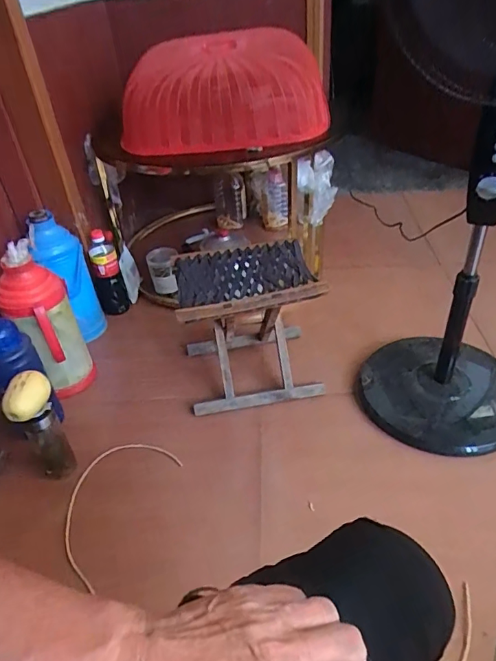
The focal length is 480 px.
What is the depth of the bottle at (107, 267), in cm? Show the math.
Edge pixels: (94, 228), (118, 315)
True span ~ 25.5 cm
Apparent span = sqrt((118 - 94)**2 + (315 - 228)**2) = 90 px
Distance from the camera = focal length * true span / apparent span = 480 * 25.5 / 90 = 136.0 cm
